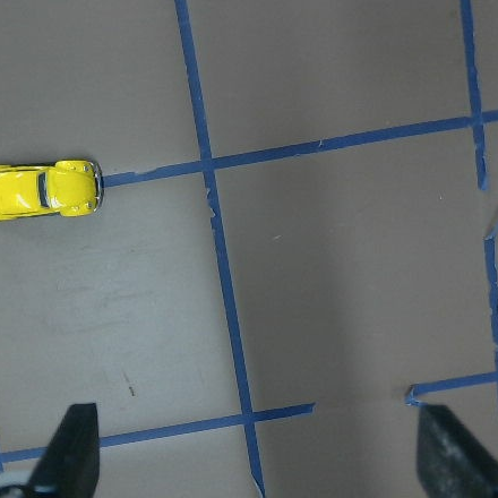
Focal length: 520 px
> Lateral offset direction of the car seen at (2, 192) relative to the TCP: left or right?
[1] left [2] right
1
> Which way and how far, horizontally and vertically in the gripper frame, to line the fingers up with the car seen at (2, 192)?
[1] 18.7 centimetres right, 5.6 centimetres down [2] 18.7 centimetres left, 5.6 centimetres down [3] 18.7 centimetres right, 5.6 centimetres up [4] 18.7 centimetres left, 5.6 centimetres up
4
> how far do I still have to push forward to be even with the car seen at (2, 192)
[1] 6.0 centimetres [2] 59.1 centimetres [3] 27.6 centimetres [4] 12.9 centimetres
3
